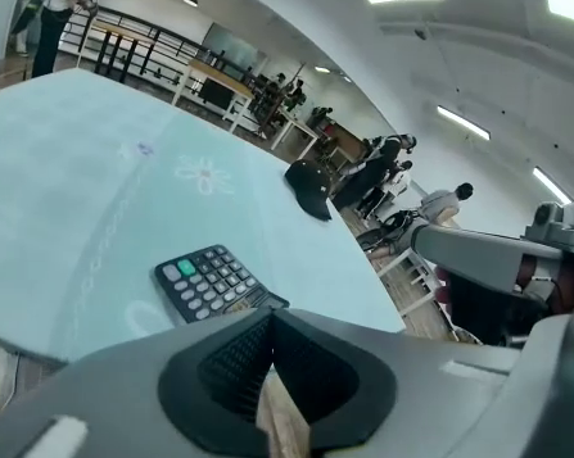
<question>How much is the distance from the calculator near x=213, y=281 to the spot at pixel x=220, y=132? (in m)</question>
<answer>Around 0.641 m</answer>
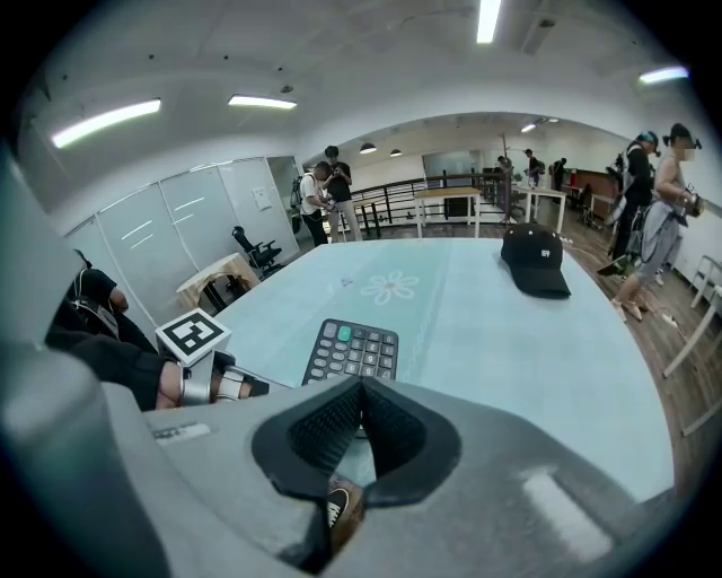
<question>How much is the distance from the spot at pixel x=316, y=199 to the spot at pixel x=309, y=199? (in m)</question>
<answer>Around 0.094 m</answer>
